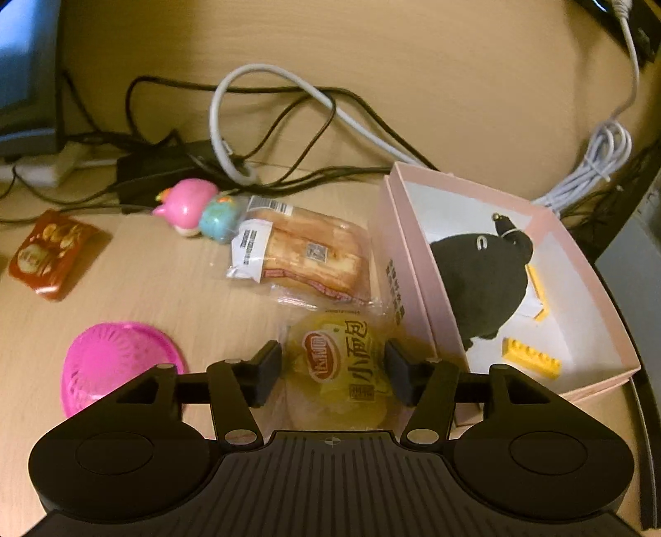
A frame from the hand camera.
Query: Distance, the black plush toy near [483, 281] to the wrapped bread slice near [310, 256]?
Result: 10.8 cm
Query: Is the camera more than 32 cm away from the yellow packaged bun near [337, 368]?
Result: No
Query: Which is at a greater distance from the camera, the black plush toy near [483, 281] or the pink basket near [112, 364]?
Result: The black plush toy
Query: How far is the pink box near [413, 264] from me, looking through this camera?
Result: 17.5 cm
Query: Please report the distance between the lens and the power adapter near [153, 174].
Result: 21.5 cm
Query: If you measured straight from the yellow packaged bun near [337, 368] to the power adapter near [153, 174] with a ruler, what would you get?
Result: 21.1 cm
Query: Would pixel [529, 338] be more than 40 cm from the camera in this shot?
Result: No
